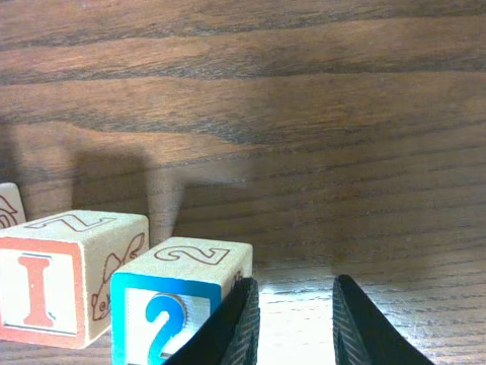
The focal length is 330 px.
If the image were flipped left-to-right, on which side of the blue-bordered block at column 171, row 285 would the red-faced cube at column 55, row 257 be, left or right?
right

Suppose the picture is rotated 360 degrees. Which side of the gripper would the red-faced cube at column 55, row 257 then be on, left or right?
left

